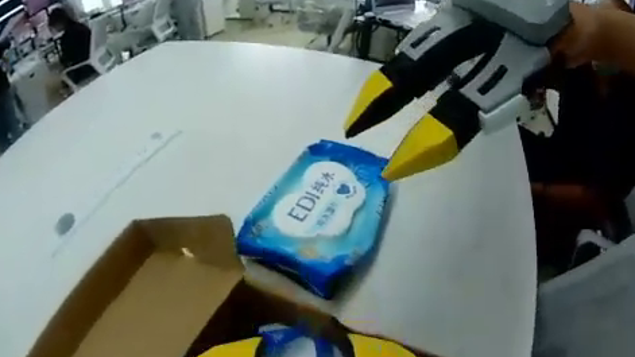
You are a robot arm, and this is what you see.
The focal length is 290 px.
### The brown cardboard shoe box seen at (x=167, y=295) doesn't move. Which way, right or left, does the blue wipes pack seen at (x=312, y=229) need to travel in the image to reach it?
left

### To reach the blue wipes pack seen at (x=312, y=229) in this image, which way should the brown cardboard shoe box seen at (x=167, y=295) go vertically?
up

### Is the blue wipes pack seen at (x=312, y=229) more than 20 cm in width?
no

